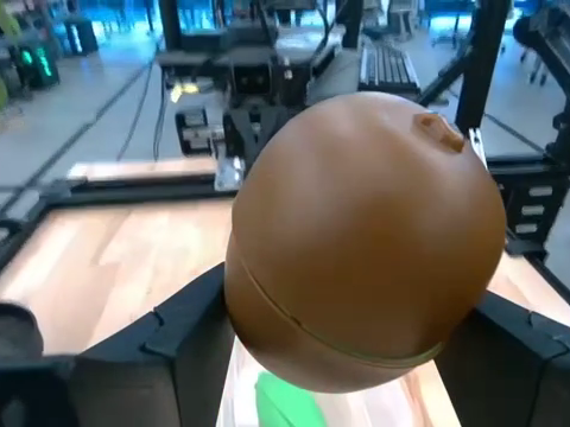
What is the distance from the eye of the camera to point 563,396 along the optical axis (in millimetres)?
55

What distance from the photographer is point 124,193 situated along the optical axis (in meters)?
0.682

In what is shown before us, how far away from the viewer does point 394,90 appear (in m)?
0.951

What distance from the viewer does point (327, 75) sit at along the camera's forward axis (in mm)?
1147

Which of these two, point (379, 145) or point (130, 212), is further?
point (130, 212)

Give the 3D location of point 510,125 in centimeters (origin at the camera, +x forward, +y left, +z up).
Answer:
(314.5, -188.8, 74.3)

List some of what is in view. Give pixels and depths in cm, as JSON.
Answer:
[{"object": "brown kiwi", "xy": [367, 237], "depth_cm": 6.5}]

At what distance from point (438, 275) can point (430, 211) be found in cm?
1.1

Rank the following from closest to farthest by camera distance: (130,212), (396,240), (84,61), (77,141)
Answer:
(396,240), (130,212), (77,141), (84,61)

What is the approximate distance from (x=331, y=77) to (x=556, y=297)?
84.8 centimetres

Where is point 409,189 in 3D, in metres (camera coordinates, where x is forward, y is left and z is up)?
(0.065, -0.021, 0.004)

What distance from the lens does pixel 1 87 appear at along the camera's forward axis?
0.246m

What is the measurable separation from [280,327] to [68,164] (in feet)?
10.542

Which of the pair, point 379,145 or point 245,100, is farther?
point 245,100

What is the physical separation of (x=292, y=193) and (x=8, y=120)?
4.523 metres

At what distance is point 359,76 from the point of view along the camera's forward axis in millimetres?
1082

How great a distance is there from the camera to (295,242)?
0.069 metres

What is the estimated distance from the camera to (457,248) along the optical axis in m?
0.066
